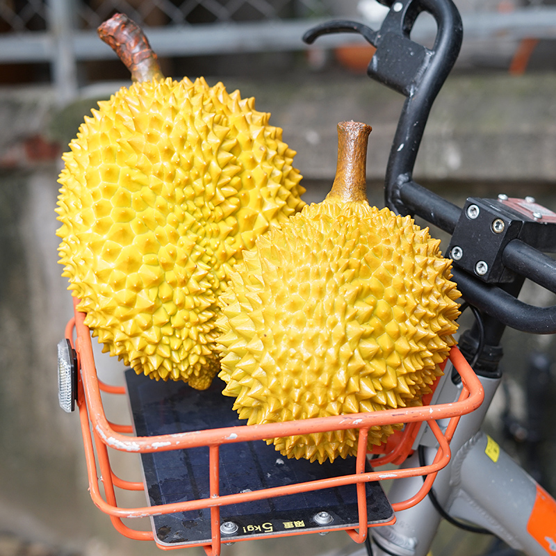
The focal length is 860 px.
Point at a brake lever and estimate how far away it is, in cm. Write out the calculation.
Position in the image: (340, 29)
Edges: (303, 35), (374, 30)
Size in the image = √((374 - 303)² + (35 - 30)²) = 71 px
True size ≈ 7.6 cm
Distance from the camera = focal length · true size / size in the image = 860 · 7.6 / 71 = 92.1 cm
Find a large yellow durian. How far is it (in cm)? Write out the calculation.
Position in the image: (168, 214)
Edges: (137, 372), (196, 80)
Size in the image = √((196 - 137)² + (372 - 80)²) = 298 px
True size ≈ 27.9 cm
Distance from the camera = focal length · true size / size in the image = 860 · 27.9 / 298 = 80.5 cm
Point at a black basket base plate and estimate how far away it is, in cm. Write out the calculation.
Position in the image: (234, 471)
Edges: (134, 425), (386, 521)
Size in the image = √((386 - 134)² + (521 - 425)²) = 270 px
True size ≈ 24.9 cm
Distance from the camera = focal length · true size / size in the image = 860 · 24.9 / 270 = 79.3 cm
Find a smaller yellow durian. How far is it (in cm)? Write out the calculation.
Position in the image: (337, 313)
Edges: (284, 452), (368, 127)
Size in the image = √((368 - 284)² + (452 - 127)²) = 336 px
True size ≈ 28.6 cm
Distance from the camera = focal length · true size / size in the image = 860 · 28.6 / 336 = 73.2 cm
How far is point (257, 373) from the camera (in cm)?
72.3
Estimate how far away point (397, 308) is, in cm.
72.7
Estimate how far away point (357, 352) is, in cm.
71.7
